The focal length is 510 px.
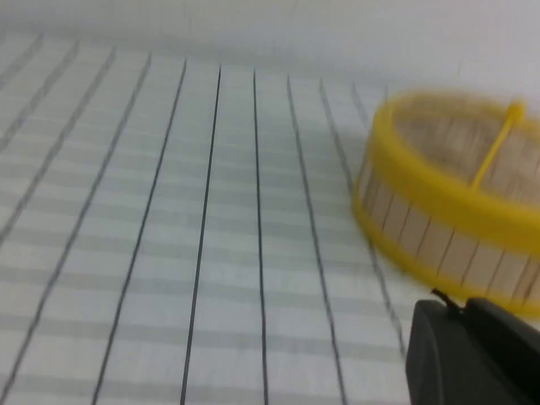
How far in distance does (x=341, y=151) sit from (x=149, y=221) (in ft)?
0.860

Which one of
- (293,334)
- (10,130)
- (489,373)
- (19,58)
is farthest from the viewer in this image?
(19,58)

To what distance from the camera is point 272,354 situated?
325 mm

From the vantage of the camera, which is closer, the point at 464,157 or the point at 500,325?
the point at 500,325

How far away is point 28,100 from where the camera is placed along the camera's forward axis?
56.4cm

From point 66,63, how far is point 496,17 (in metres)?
0.601

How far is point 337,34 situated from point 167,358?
0.566 m

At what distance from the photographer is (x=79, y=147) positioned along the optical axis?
499 mm

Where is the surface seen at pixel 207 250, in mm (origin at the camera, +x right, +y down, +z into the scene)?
(-49, 38, 402)

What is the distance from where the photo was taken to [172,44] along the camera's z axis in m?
0.728

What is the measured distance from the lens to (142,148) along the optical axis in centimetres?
52.0

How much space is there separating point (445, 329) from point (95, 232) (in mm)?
343

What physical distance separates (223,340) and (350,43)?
0.545m

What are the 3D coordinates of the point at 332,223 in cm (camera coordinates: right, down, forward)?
(5.7, 1.9, 46.4)

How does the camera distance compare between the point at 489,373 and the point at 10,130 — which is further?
the point at 10,130

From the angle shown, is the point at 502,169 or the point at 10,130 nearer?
the point at 502,169

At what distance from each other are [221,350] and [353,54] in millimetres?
553

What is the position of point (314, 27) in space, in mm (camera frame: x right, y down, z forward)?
(62, -249, 728)

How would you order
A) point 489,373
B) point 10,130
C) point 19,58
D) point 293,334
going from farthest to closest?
1. point 19,58
2. point 10,130
3. point 293,334
4. point 489,373

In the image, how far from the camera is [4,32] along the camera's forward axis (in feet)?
2.384

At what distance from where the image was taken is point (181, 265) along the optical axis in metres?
0.381

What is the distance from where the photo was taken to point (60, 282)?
1.132 feet

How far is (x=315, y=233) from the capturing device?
0.448 meters
